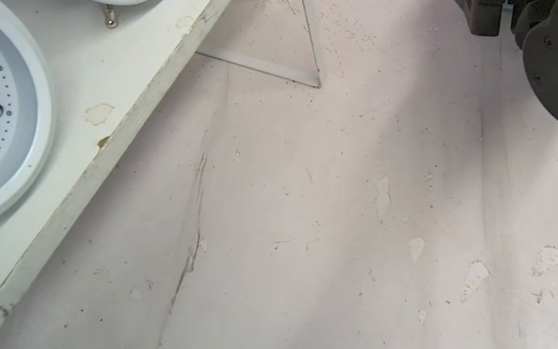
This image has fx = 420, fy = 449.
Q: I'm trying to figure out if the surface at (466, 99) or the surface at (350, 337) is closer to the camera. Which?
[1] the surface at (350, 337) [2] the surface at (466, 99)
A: [1] the surface at (350, 337)
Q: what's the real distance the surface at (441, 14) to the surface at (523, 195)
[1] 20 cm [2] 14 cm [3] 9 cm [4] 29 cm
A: [1] 20 cm
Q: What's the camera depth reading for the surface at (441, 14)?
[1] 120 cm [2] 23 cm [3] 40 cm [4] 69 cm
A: [3] 40 cm
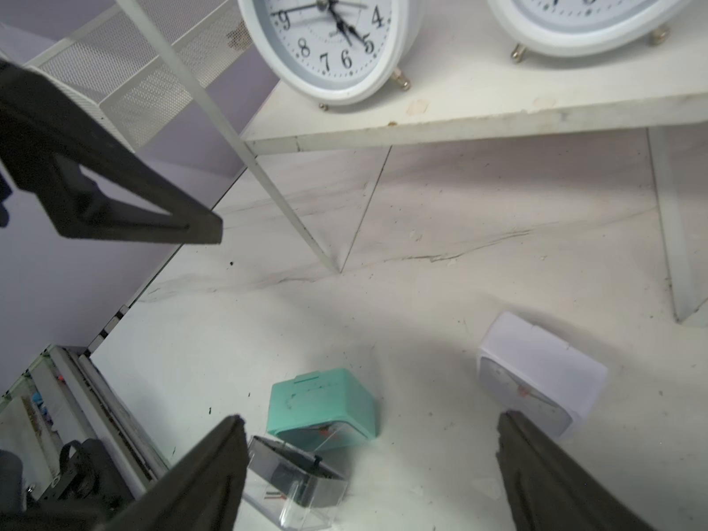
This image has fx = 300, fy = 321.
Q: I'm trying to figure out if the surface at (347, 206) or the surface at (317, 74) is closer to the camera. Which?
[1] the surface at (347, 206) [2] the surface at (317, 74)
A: [2] the surface at (317, 74)
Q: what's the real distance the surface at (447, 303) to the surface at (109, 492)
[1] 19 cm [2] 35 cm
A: [2] 35 cm
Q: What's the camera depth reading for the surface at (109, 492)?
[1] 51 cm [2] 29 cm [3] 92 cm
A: [2] 29 cm
